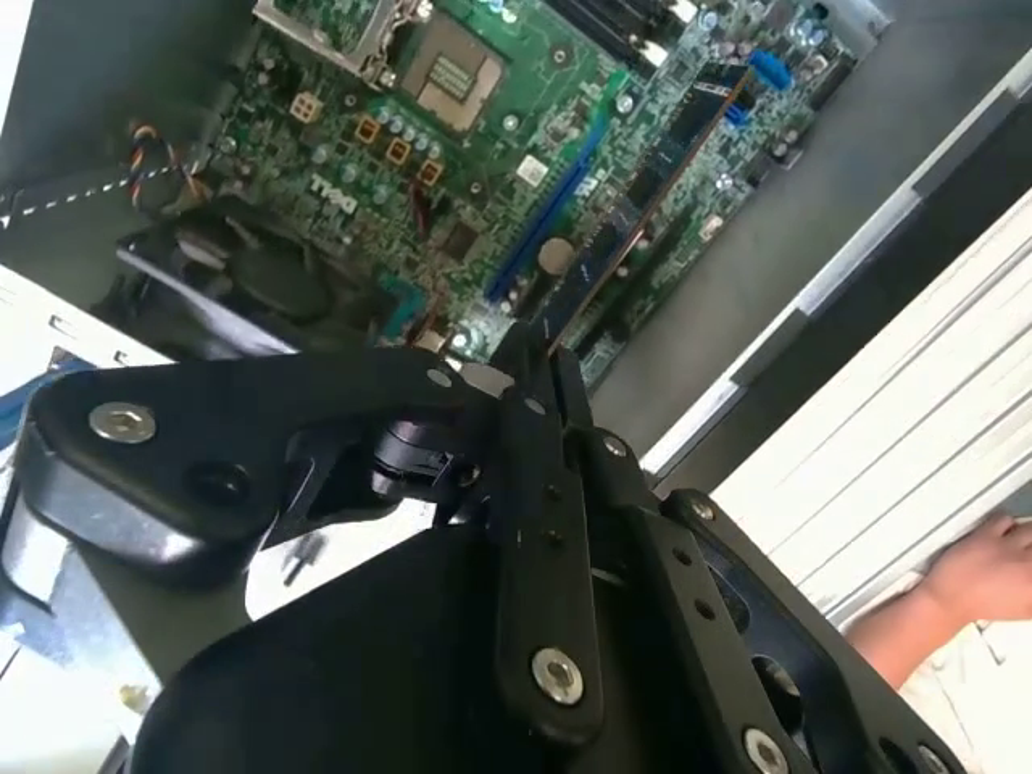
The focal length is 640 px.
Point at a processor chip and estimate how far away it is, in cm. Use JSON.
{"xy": [453, 73], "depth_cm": 31.3}
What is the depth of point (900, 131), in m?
0.247
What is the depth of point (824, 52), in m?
0.302
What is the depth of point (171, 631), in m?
0.064
